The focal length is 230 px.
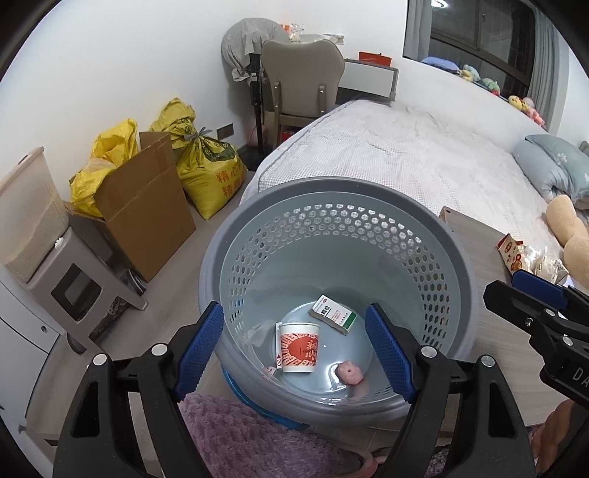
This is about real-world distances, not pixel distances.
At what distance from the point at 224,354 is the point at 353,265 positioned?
0.264 meters

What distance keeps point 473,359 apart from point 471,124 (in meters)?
1.821

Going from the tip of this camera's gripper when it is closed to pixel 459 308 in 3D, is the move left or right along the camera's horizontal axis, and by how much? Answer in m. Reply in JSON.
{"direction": "right", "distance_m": 0.155}

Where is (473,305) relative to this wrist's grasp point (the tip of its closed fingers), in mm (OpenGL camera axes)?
(158, -17, -18)

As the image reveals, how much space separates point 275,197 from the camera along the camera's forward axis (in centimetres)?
25.6

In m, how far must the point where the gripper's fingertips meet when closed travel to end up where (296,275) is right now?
0.231

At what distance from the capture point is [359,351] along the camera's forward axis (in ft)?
1.191

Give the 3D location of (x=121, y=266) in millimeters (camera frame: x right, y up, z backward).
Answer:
(-881, -99, -898)

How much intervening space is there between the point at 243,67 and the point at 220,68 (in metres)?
0.172

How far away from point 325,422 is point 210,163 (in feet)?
3.945

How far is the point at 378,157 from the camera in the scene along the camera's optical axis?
1.921 ft

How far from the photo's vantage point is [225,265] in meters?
0.208

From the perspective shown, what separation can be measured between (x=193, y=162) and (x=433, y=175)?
43.20 inches

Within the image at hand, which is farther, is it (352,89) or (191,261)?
(352,89)

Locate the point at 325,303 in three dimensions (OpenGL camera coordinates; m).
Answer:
(0.058, -0.106, -0.406)

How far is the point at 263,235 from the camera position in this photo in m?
0.274

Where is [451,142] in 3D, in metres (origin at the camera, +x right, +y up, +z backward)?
(0.773, 0.515, -0.829)

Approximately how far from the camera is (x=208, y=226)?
44.61 inches

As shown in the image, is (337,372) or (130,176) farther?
(130,176)

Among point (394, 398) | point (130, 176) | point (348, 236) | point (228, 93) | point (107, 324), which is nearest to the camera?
point (394, 398)

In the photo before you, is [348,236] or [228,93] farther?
[228,93]

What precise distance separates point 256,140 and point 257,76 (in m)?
0.547

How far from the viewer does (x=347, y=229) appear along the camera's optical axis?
1.032 ft

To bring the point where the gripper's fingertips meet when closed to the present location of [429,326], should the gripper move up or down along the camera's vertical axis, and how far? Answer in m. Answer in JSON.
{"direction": "down", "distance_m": 0.056}

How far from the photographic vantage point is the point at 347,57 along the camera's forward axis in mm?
1177

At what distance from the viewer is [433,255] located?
229 millimetres

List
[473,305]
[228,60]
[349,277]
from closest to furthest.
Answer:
1. [473,305]
2. [349,277]
3. [228,60]
